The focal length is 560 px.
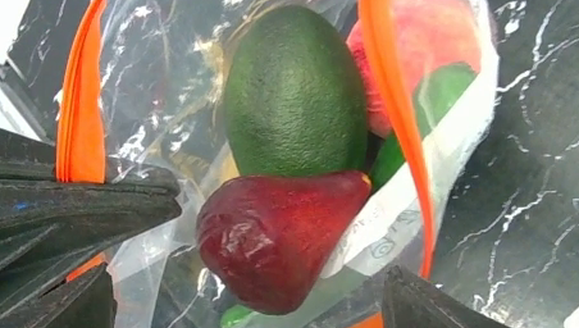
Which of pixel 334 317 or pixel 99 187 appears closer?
pixel 99 187

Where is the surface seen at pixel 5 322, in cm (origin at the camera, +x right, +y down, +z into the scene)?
(-5.2, 2.9, 9.7)

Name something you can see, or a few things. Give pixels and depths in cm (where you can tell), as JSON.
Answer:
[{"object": "round green fruit", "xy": [293, 90], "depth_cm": 21.0}, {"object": "dark purple-red eggplant", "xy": [274, 244], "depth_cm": 18.5}, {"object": "red fruit", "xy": [428, 32]}]

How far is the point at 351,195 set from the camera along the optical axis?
0.204 metres

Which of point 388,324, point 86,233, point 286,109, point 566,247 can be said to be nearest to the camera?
point 388,324

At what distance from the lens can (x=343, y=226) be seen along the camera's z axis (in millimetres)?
198

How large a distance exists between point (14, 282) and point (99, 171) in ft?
0.160

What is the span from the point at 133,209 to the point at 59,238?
2.4 centimetres

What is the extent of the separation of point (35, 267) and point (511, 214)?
259 mm

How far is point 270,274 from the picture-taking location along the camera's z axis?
0.611 ft

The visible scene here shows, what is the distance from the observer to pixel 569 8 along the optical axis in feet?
1.046

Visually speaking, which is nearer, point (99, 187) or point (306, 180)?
point (99, 187)

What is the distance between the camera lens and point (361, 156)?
0.222 m

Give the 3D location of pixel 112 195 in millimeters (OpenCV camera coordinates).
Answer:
(-51, 9, 157)

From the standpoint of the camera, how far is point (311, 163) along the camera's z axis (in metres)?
0.210

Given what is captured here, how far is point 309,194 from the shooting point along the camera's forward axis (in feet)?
0.648

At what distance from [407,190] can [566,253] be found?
0.166 metres

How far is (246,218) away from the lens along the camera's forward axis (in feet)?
0.618
